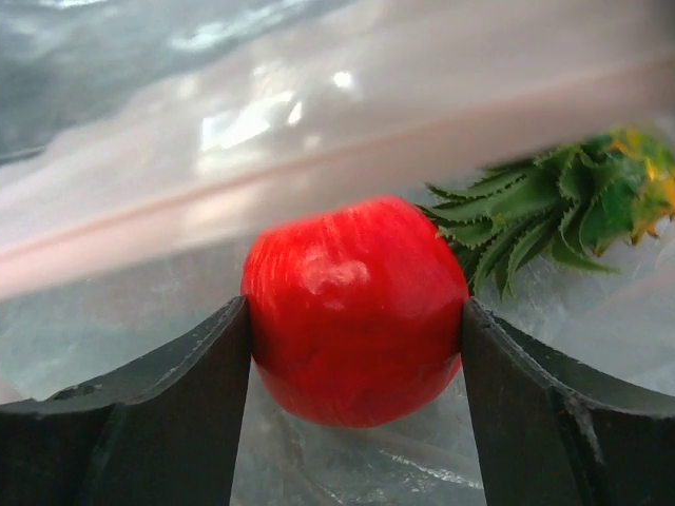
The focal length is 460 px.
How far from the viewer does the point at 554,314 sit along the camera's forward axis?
23.1 cm

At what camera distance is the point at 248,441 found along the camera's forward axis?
17.0 centimetres

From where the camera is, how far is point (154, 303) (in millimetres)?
191

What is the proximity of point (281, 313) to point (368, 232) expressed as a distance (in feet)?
0.11

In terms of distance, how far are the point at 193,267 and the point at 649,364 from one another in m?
0.23

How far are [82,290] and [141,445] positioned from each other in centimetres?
13.8

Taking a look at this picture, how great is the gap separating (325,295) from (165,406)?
55mm

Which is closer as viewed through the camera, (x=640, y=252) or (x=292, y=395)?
(x=292, y=395)

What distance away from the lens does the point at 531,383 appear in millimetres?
81

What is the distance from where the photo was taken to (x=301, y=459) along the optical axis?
0.559 ft

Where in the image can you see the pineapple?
(576, 201)

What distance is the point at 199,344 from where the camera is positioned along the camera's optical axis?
10.3 cm

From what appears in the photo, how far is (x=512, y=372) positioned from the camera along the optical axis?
0.09m

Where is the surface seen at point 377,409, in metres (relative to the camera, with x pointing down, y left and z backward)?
(0.046, -0.012, -0.134)

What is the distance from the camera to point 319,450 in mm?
174

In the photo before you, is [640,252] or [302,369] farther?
[640,252]

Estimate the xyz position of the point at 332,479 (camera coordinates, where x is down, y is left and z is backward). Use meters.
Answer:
(0.084, 0.002, -0.169)

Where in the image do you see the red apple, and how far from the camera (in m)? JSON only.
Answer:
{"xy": [355, 308], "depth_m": 0.124}

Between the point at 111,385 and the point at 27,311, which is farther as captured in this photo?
the point at 27,311
